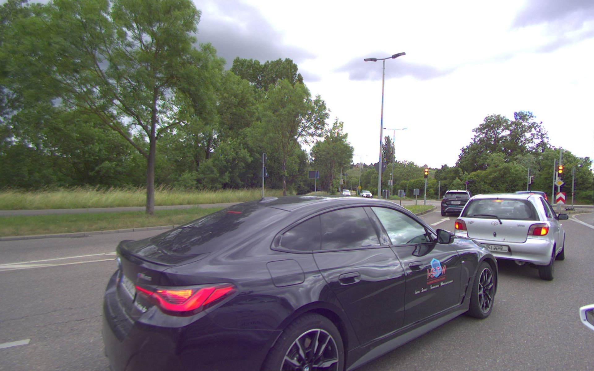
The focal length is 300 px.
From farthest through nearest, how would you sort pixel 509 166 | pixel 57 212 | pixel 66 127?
pixel 509 166, pixel 66 127, pixel 57 212

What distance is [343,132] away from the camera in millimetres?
34847

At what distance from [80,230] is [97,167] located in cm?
3032

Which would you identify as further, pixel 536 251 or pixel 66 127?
pixel 66 127

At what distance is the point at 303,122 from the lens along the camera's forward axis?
24.2 meters

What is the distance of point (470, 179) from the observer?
4510cm

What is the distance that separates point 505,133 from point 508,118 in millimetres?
2277

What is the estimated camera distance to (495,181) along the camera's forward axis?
42.8 m

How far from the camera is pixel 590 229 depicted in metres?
11.6

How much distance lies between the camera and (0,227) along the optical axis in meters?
9.41

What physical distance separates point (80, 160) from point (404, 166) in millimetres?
67029

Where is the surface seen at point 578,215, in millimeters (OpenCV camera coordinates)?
(15585, 1504, 17026)

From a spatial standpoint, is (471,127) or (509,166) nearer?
(509,166)

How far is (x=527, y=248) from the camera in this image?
17.4 ft

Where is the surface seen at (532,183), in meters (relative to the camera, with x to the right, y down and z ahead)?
(30.90, -0.59, 40.37)

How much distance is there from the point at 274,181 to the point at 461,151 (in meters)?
36.6

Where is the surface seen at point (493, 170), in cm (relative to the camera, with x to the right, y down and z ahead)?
(2737, -229, 4295)

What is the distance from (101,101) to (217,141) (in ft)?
83.7

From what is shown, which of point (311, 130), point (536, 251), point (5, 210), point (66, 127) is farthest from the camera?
point (66, 127)

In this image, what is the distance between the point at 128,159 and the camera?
3638cm

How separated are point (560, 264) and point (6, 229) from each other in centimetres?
1464

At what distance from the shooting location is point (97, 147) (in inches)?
1328
